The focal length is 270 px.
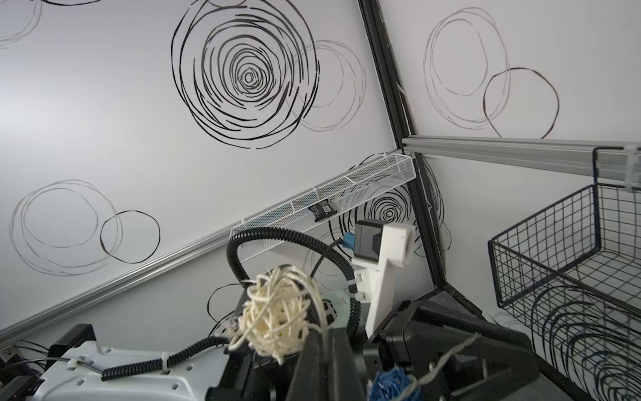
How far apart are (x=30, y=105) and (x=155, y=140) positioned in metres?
0.22

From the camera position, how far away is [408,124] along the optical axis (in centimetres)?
67.3

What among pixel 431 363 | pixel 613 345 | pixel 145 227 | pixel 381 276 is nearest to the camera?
pixel 431 363

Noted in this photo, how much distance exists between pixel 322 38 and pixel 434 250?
0.62 meters

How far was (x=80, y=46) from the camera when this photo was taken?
51.3 cm

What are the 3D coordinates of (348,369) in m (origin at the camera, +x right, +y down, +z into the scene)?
(0.008, 0.044, 0.074)

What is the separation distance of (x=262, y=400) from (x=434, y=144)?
1.747 ft

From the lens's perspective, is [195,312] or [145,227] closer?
[145,227]

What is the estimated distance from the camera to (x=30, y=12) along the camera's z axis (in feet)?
1.60

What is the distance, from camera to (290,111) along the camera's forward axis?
62.6 cm

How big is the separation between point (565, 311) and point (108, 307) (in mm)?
946

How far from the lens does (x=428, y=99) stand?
57.8 centimetres

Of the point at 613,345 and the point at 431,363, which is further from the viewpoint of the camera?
the point at 613,345

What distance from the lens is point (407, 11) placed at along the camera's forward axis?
520 mm

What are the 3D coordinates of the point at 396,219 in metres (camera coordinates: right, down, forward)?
(0.219, 0.050, 0.757)

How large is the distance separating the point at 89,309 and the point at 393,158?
789 mm

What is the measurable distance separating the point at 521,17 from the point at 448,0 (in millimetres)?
133

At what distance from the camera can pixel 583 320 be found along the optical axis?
44.0cm

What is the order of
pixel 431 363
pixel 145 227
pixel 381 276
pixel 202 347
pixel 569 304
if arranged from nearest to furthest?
pixel 431 363, pixel 381 276, pixel 202 347, pixel 569 304, pixel 145 227

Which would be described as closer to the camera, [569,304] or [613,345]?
[613,345]

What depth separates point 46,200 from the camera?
55.7 cm

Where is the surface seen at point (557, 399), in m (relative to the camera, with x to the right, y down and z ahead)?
(0.413, 0.322, 0.460)

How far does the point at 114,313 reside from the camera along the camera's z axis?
63.7 cm
